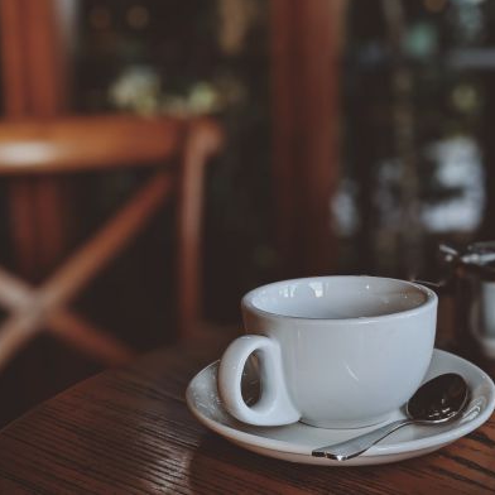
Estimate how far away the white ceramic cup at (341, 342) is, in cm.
47.8
